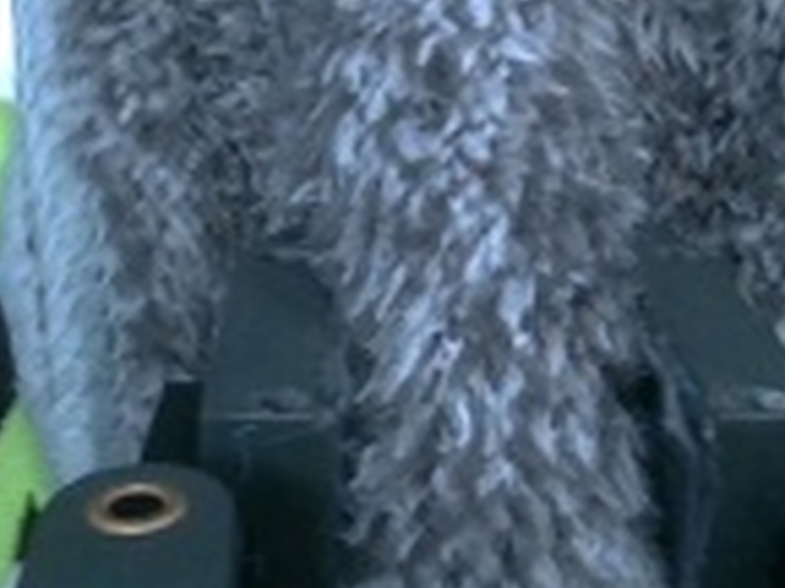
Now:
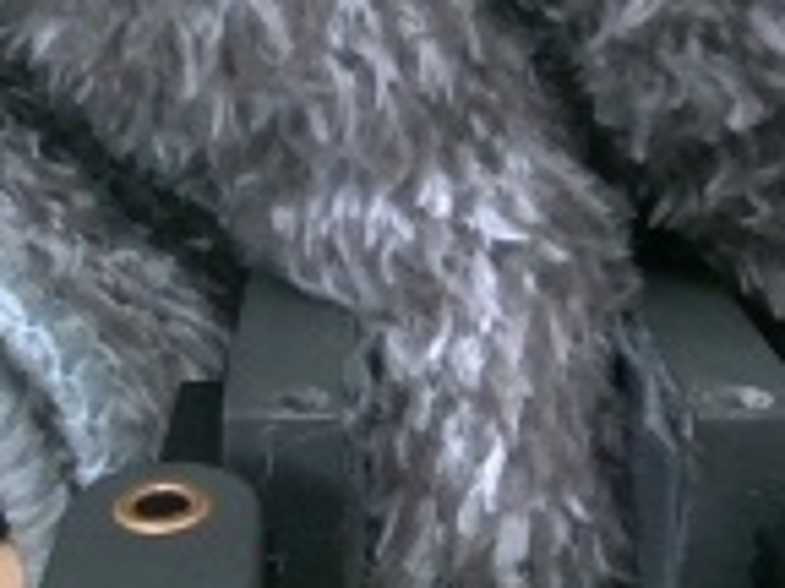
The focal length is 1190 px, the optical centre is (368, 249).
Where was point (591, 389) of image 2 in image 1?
moved
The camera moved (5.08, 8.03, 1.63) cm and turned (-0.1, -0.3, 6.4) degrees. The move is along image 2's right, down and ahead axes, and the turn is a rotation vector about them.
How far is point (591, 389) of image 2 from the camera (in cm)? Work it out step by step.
In image 1: it moved, so can't triangulate
Depth ≈ 8.4 cm
